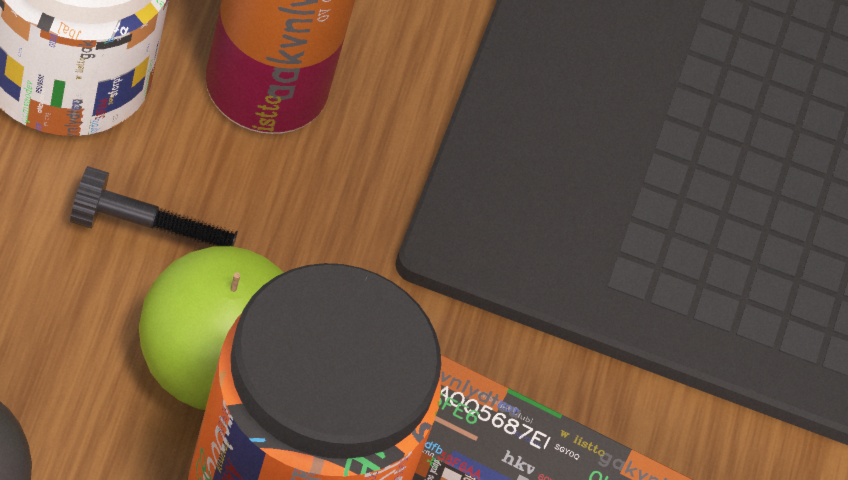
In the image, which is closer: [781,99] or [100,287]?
[100,287]

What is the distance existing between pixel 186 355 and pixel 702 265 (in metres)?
0.238

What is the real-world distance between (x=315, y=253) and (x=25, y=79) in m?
0.139

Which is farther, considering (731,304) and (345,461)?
(731,304)

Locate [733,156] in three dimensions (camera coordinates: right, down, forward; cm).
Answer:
(13.3, -3.6, 149.1)

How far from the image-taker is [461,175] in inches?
57.50

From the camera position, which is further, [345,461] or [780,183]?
[780,183]

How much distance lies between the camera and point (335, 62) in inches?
56.92

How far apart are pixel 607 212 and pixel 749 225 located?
62mm

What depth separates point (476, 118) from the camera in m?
1.478

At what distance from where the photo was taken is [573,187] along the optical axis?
1.468m

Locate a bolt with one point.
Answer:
(138,212)

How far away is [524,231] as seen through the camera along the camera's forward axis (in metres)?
1.451

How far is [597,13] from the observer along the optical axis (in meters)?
1.521

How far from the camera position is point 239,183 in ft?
4.765

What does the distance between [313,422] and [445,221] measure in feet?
0.786

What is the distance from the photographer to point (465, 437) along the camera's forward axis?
136.6 centimetres

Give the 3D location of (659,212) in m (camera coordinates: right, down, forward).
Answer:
(0.099, -0.012, 1.468)
